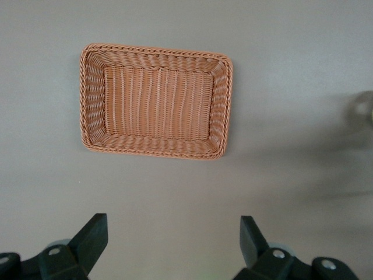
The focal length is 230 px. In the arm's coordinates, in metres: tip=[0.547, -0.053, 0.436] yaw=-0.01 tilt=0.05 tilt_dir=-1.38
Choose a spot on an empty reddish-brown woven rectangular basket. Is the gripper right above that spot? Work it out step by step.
Empty reddish-brown woven rectangular basket: at (156, 101)
Spot straight below the gripper: (182, 145)
Offset right in the picture ≈ -0.064 m
Offset up in the picture ≈ 0.112 m
Picture right, in the arm's axes = (cos(yaw), sin(yaw)) = (cos(-0.01), sin(-0.01)) = (1.000, -0.010)
Picture up, in the arm's axes = (-sin(yaw), cos(yaw)) = (0.010, 1.000)
Move = offset right · picture right + offset up · picture up = -0.064 · (1.000, -0.010) + 0.112 · (0.010, 1.000) = (-0.063, 0.113) m
New position = tip + move = (0.547, -0.053) + (-0.063, 0.113) = (0.484, 0.060) m
Distance to move = √((-0.063)² + 0.113²) = 0.129 m
Lined up (within 0.02 m)? 0.129 ≥ 0.02, so no
